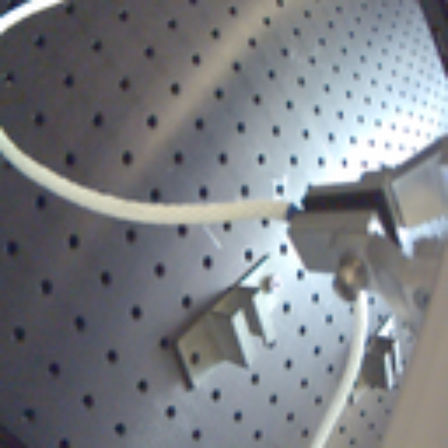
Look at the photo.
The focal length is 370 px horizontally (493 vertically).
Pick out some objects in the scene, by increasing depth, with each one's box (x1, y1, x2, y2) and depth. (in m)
1. gray metal bracket: [175, 256, 280, 388]; 0.222 m
2. gray metal bracket: [357, 318, 402, 392]; 0.320 m

